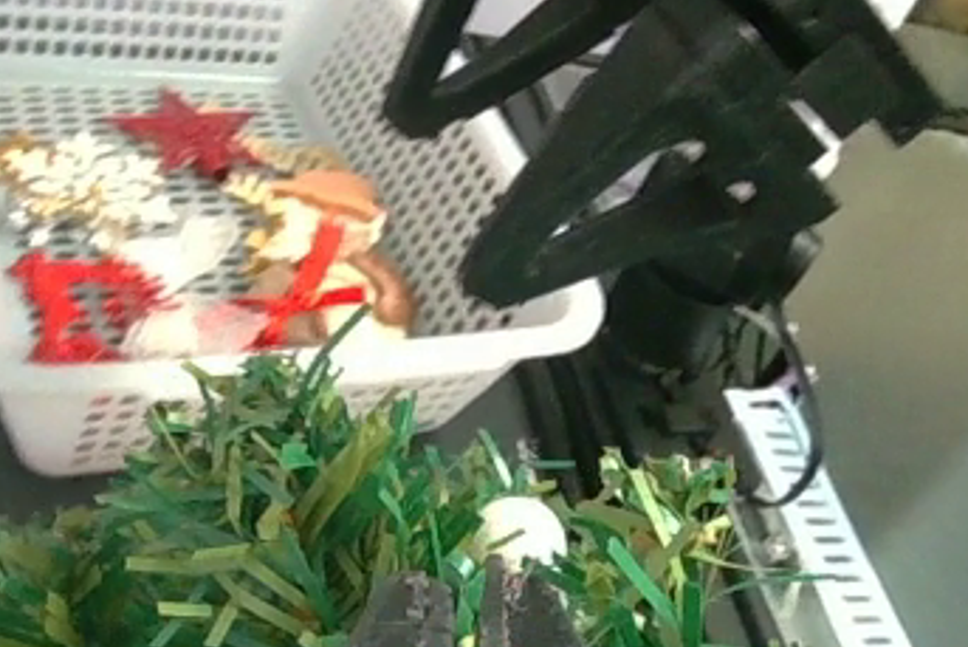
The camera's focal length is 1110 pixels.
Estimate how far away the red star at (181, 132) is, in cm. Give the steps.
True size ≈ 7.2 cm
Endpoints: (118, 115), (246, 150)
Size in the image = √((246 - 118)² + (150 - 115)²) = 133 px
Depth = focal length × true size / size in the image = 1110 × 7.2 / 133 = 60.1 cm
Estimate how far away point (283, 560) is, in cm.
14.5
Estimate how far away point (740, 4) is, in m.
0.201
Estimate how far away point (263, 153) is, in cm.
62.3
